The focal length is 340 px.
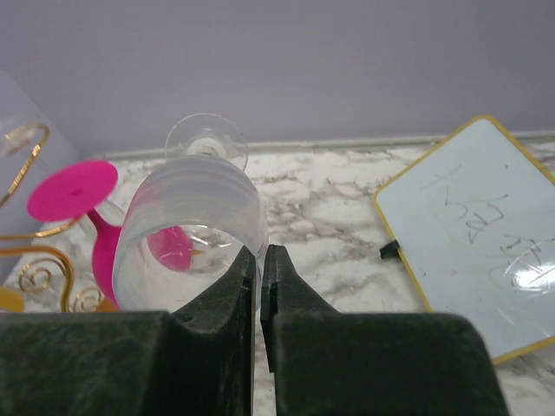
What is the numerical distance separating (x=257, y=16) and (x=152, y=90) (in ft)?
0.951

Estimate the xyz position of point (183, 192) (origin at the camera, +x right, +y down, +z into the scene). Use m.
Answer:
(-0.040, -0.007, 0.142)

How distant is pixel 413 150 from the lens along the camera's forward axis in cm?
66.9

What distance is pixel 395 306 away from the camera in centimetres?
49.3

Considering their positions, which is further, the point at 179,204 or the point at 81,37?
the point at 81,37

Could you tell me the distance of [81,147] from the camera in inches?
35.90

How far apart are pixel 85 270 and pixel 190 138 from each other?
0.518m

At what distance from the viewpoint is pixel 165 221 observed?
0.131m

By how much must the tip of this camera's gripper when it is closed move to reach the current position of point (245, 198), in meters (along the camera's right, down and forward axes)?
(-0.008, -0.023, 0.003)

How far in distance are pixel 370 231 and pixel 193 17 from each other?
0.471 m

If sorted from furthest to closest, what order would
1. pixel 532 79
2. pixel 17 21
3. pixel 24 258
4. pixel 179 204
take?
pixel 24 258, pixel 17 21, pixel 532 79, pixel 179 204

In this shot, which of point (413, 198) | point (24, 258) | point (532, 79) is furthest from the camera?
point (24, 258)

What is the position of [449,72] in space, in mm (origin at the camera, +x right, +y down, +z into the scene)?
(293, -236, 581)

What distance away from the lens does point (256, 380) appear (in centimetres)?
9.2

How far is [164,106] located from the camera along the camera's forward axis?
745mm

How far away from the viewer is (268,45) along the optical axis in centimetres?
59.6

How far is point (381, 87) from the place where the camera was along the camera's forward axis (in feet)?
2.046

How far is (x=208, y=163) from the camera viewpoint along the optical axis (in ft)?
0.531

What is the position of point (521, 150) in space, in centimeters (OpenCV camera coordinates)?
(31.5, -7.7, 43.8)

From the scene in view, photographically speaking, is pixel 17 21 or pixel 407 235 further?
pixel 17 21

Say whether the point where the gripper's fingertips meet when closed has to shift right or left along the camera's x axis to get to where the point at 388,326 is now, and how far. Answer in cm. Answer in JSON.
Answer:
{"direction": "right", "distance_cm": 1.8}

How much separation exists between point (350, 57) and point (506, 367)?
1.688 feet

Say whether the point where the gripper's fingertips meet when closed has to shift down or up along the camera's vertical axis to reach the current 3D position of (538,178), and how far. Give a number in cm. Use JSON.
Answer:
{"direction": "up", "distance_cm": 5.6}

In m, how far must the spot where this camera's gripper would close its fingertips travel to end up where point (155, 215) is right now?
0.047

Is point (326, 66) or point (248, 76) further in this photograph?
point (248, 76)

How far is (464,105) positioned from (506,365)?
443 mm

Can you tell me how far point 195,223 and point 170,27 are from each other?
59.2 centimetres
